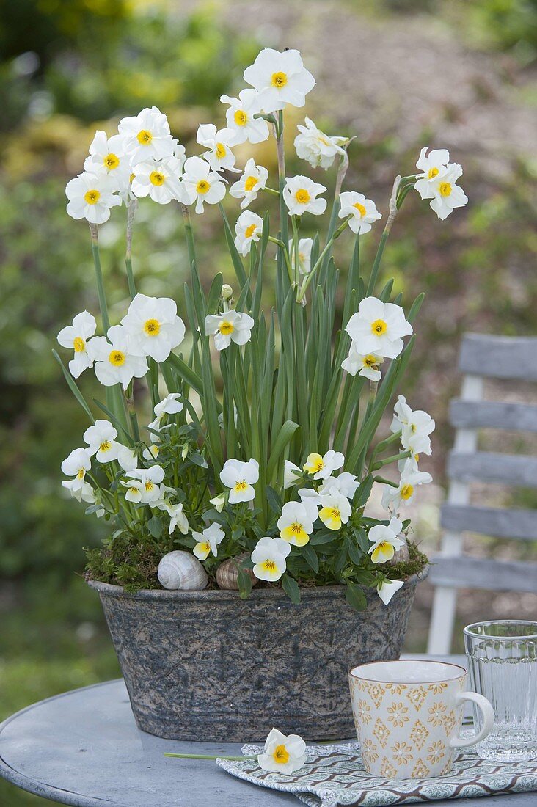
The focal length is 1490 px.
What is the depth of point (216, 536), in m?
1.274
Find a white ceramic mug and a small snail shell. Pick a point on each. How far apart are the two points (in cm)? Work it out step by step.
White ceramic mug: at (411, 716), depth ≈ 119.2 cm
Small snail shell: at (181, 571), depth ≈ 127.7 cm
Offset in the image plane ≈ 21.7 cm
Depth offset = 127.7 - 119.2 = 8.5 cm
Straight-line distance = √(offset in the image plane² + depth offset²) = √(21.7² + 8.5²) = 23.3 cm
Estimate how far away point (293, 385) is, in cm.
132.8
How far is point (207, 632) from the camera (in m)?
1.293
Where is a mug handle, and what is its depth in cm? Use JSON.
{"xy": [485, 717], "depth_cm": 118.3}
